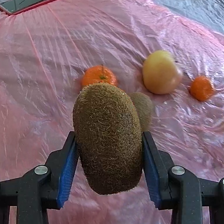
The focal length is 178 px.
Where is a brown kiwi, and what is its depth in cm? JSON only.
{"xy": [107, 136], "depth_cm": 8.8}
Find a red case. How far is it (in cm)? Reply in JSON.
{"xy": [31, 1], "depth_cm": 34.2}
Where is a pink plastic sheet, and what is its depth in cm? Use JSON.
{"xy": [49, 69], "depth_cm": 22.9}
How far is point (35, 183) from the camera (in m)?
0.07
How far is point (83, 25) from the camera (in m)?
0.29
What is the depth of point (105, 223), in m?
0.14
